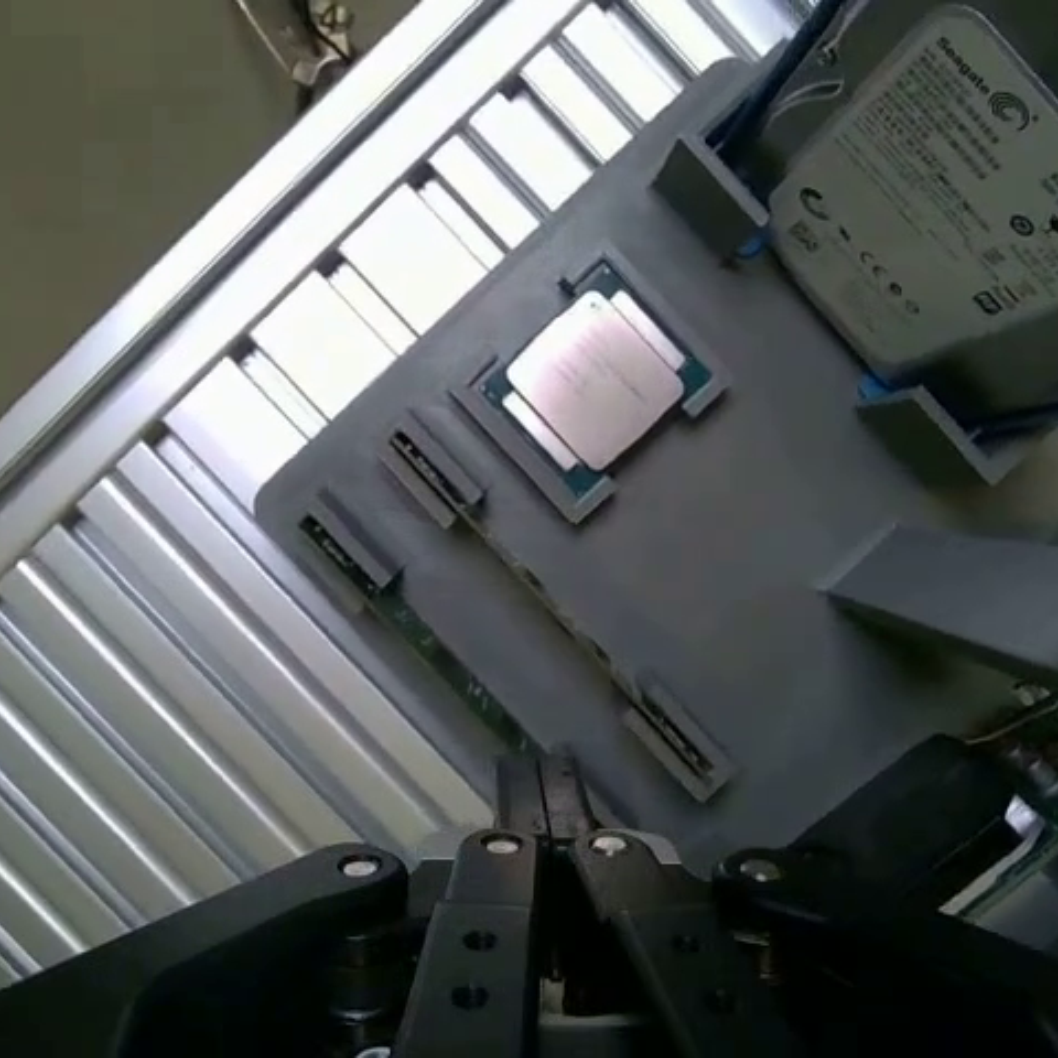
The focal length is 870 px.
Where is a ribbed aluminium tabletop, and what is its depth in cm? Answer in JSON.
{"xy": [208, 598], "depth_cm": 28.7}
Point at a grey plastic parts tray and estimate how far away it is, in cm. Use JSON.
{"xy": [801, 508], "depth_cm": 27.0}
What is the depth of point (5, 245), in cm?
111.0
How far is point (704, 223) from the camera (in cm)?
25.5
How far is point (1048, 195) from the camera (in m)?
0.158
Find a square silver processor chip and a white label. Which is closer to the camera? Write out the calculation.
Square silver processor chip: pixel (600, 386), depth ~ 25.6 cm
White label: pixel (955, 166), depth ~ 17.2 cm
Depths: 17.2 < 25.6
Closer: white label
